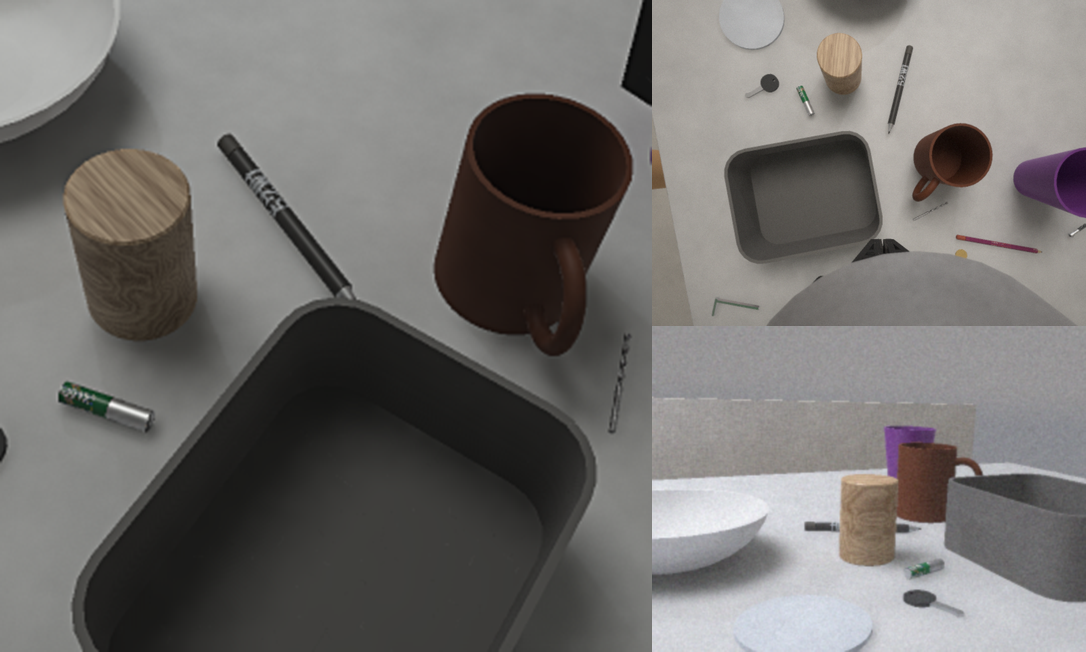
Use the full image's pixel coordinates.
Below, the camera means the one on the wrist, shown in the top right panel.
Prompt: Give me the range from the camera to the coin seen at (x=961, y=253).
Response: Somewhere near 40.4 centimeters.

Prompt: Give me the depth of the cup seen at (x=1044, y=181).
Response: 32.8 centimeters.

Prompt: depth of the mug seen at (x=952, y=158)
Response: 40.4 centimeters.

